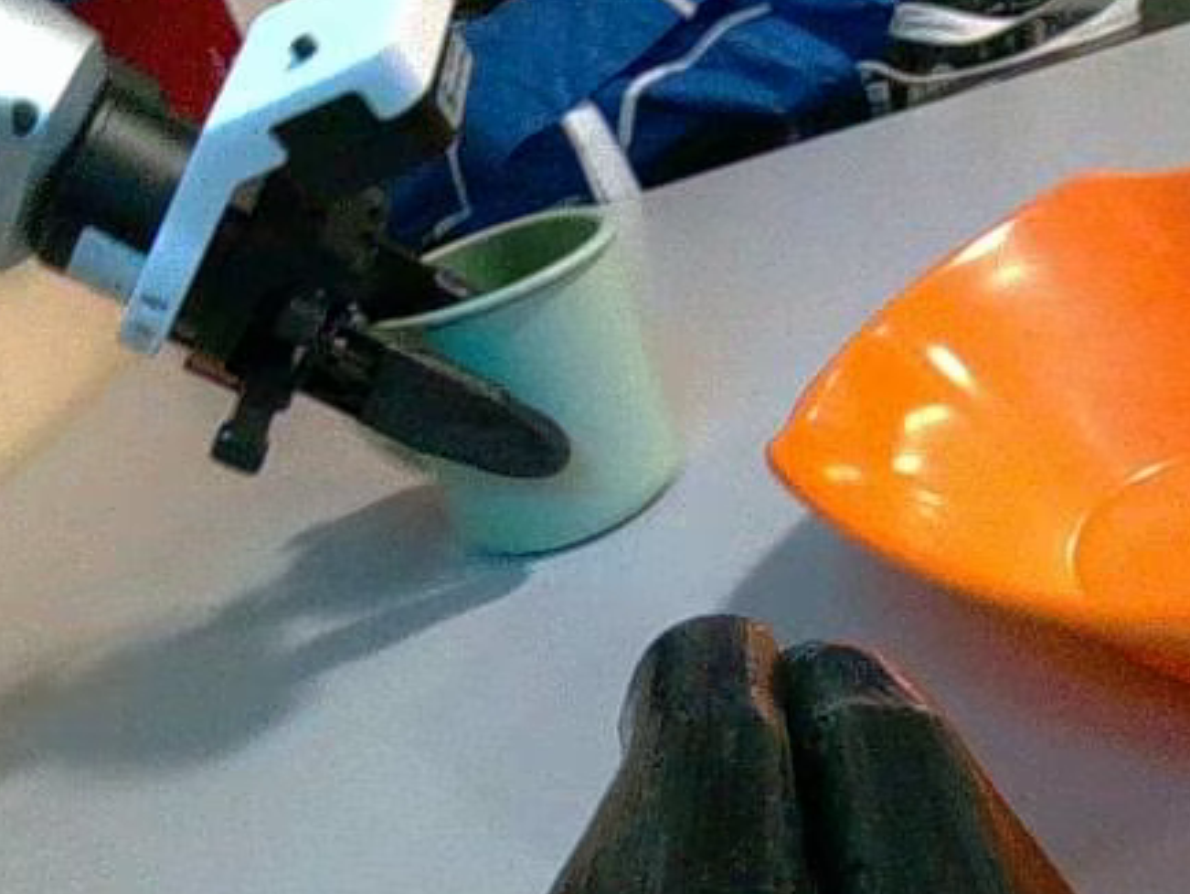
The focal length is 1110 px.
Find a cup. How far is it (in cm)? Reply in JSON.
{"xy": [549, 327], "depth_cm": 29.5}
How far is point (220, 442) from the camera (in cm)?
26.8
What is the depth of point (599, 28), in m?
0.679
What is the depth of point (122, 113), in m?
0.250
